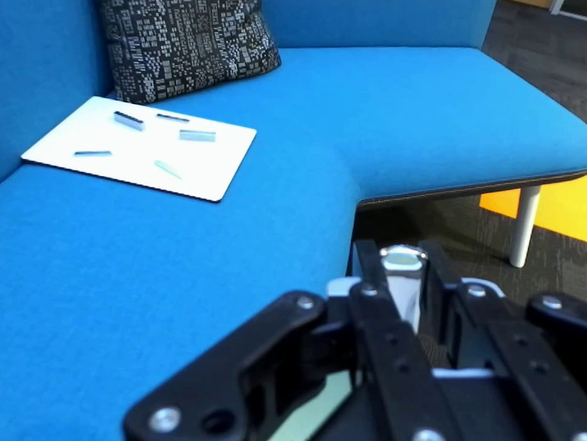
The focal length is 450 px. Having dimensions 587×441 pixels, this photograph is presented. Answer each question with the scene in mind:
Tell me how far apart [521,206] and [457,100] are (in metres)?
0.328

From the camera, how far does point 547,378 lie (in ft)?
0.273

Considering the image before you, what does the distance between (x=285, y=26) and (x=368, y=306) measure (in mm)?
1016

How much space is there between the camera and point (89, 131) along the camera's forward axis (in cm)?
70.8

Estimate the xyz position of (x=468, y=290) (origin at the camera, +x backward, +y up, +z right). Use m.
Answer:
(-0.125, -0.020, 0.049)

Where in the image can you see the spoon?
[403,263]

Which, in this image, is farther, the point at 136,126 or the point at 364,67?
the point at 364,67

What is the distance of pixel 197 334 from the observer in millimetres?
501

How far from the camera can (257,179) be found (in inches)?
26.88

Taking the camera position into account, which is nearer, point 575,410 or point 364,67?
point 575,410

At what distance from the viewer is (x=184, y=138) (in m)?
0.723

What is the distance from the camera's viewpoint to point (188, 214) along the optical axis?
617 millimetres

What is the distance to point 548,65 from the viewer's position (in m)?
2.382

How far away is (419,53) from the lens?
1.129 meters

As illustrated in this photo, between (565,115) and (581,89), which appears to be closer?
(565,115)

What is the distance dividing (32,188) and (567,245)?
1.349 metres

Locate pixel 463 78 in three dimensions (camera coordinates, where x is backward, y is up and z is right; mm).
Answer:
(-1042, 334, 400)

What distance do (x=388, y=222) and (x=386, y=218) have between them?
0.042 feet
